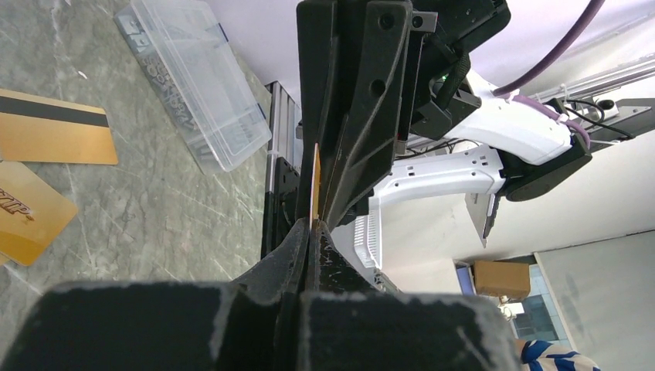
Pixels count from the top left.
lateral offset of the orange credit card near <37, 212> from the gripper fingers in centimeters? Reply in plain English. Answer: Roughly 19.8 centimetres to the left for the orange credit card near <37, 212>.
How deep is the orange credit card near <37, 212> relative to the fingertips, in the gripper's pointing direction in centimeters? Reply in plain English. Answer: Around 5.0 centimetres forward.
